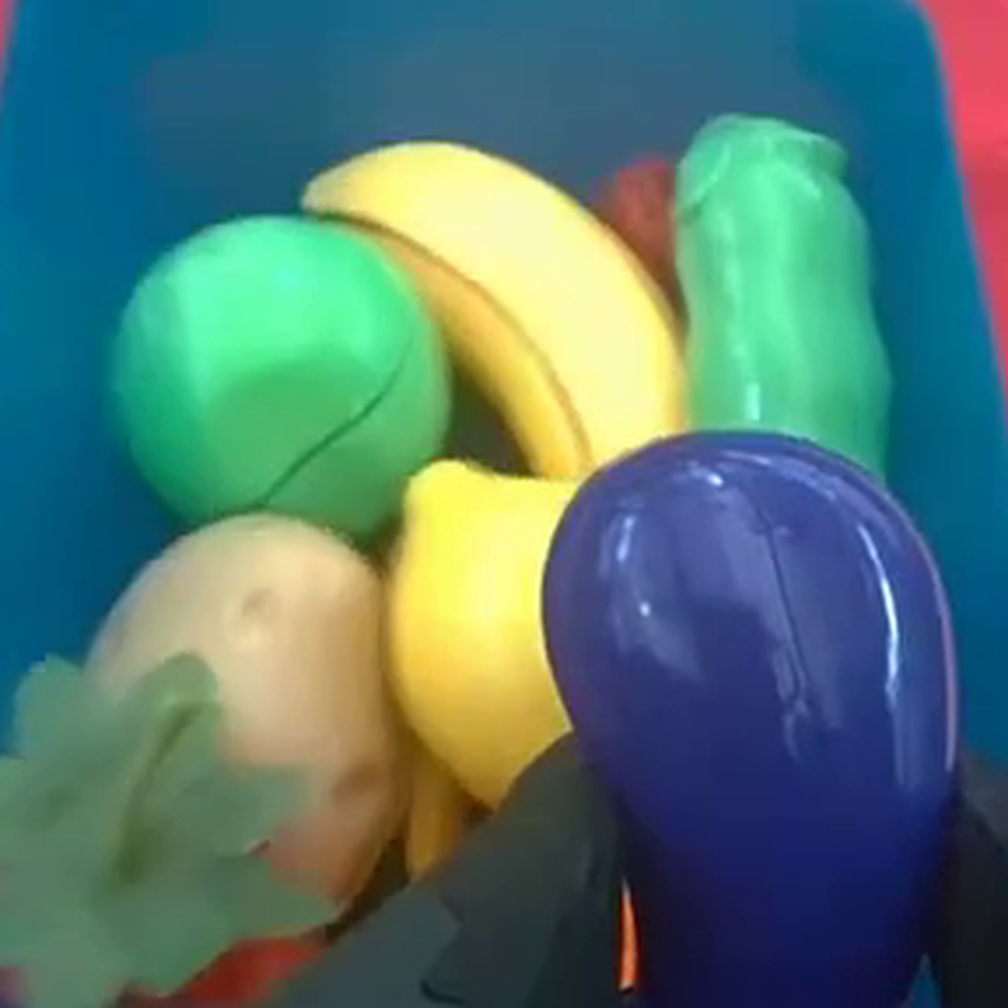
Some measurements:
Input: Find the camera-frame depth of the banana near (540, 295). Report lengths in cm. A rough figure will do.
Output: 18 cm
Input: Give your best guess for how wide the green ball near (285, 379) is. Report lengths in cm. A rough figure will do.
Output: 5 cm
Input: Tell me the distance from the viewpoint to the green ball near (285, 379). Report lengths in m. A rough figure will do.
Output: 0.16 m
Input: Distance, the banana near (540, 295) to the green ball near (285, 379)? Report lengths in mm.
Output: 43 mm
